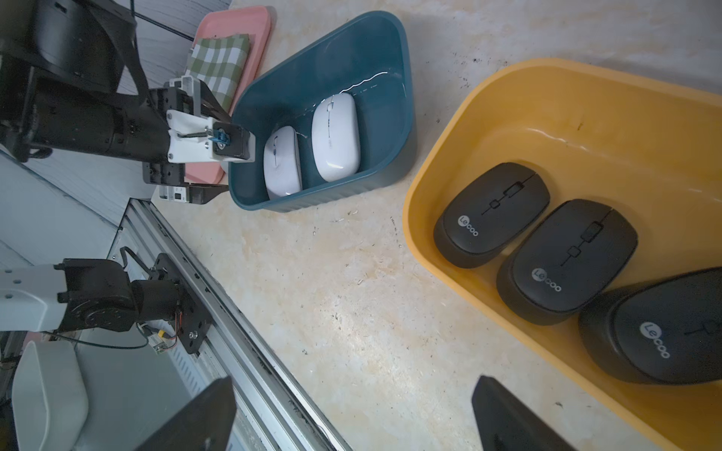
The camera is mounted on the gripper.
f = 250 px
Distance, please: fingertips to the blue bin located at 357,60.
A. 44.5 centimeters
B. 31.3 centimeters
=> B
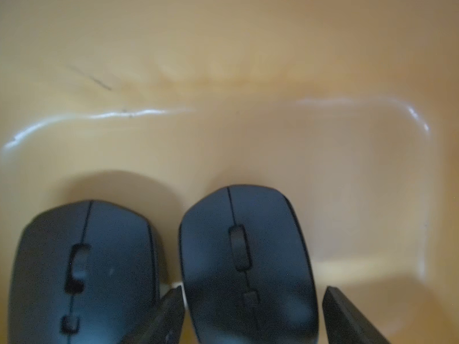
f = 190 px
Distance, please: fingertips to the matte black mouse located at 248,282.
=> 1.7 centimeters.
